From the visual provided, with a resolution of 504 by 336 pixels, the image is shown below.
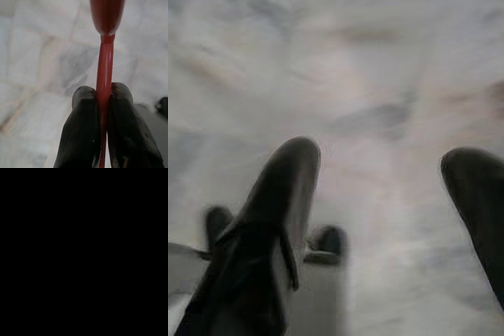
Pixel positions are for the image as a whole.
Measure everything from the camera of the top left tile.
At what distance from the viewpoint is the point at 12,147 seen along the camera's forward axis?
2.186ft

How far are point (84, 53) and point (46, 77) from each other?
206 mm

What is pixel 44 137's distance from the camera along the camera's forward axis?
65.1 centimetres

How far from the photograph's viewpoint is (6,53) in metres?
0.689

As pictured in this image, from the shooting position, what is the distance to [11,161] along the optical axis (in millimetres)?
667

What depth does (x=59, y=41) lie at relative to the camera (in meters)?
0.646

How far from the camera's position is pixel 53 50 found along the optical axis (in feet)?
2.127

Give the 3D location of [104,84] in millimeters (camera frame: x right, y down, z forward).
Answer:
(11, 0, 80)

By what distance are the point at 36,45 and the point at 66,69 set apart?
0.584 feet

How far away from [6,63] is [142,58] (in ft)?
2.069

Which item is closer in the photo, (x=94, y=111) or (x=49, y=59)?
(x=94, y=111)

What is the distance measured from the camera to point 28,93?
65.8 cm

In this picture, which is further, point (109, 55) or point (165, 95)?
point (165, 95)

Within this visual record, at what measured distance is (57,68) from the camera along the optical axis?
64.6 cm

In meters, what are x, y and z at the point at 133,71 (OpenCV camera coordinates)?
(0.220, -0.053, 0.617)

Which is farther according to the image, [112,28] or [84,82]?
[84,82]

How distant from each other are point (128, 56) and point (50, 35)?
37.0cm
